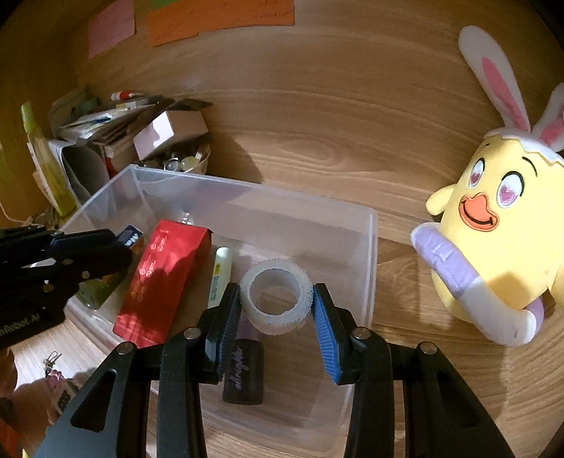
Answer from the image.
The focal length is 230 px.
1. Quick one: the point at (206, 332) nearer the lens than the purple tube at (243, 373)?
yes
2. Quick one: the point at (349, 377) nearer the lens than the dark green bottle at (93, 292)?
yes
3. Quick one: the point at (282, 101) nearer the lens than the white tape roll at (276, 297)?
no
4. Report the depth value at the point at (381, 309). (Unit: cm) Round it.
about 18cm
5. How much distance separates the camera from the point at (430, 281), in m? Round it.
about 0.20m
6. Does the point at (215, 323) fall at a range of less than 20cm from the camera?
yes
